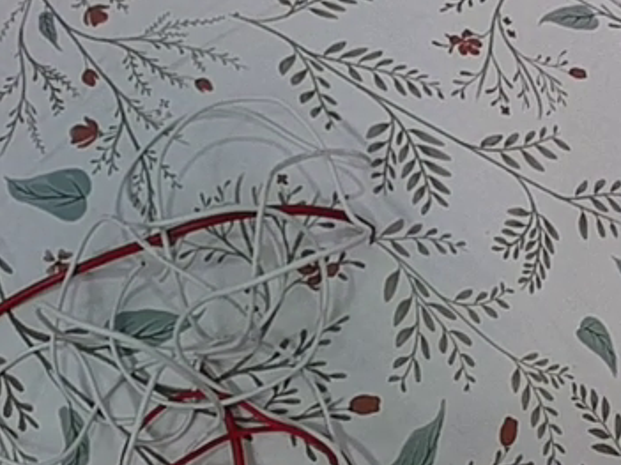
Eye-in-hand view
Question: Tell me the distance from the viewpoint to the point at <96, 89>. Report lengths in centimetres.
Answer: 21.3

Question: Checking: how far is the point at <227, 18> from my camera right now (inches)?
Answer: 9.0

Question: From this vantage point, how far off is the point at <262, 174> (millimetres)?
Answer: 207

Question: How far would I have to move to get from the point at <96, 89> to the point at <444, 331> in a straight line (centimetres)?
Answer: 15.3

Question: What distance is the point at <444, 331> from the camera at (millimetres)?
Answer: 195

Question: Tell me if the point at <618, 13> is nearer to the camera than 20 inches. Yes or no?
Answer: yes

